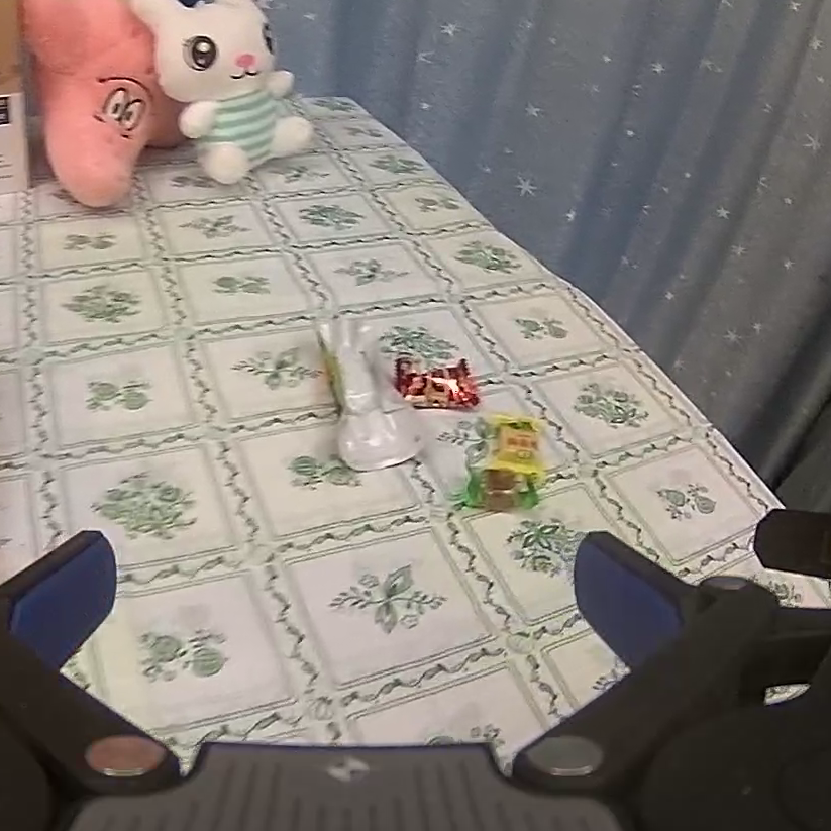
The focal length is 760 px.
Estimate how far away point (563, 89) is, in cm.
92.7
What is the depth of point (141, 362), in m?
0.46
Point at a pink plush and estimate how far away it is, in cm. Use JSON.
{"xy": [105, 108], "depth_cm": 59.6}
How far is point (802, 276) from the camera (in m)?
1.08
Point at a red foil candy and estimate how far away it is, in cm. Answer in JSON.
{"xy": [442, 387], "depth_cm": 46.1}
